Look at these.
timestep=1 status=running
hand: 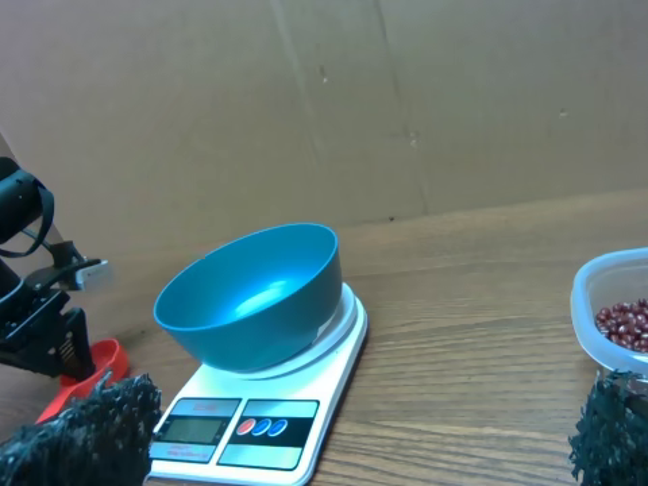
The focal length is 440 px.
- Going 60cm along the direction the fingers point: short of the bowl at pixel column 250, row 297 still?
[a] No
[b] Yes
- a
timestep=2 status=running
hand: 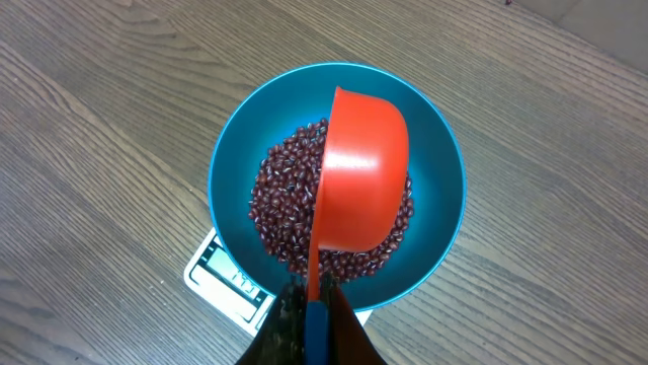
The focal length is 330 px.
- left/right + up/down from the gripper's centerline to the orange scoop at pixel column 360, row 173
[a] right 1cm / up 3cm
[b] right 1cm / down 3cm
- a
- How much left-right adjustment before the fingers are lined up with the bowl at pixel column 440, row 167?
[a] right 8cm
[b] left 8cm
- a
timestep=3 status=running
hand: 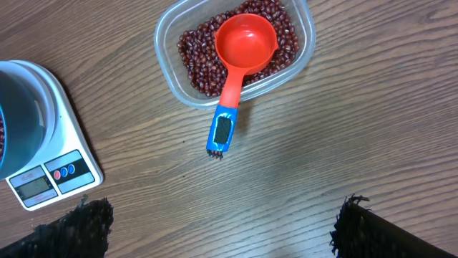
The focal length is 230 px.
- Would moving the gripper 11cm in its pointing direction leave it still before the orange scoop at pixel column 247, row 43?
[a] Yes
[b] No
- a
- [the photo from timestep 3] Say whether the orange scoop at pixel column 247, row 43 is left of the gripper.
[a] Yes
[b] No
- b
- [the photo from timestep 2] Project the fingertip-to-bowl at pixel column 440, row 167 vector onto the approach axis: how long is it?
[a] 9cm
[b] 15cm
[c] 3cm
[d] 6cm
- b
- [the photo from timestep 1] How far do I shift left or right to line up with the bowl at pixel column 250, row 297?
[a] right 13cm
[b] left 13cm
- b
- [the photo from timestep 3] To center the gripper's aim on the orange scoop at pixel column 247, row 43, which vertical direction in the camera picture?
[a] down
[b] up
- b
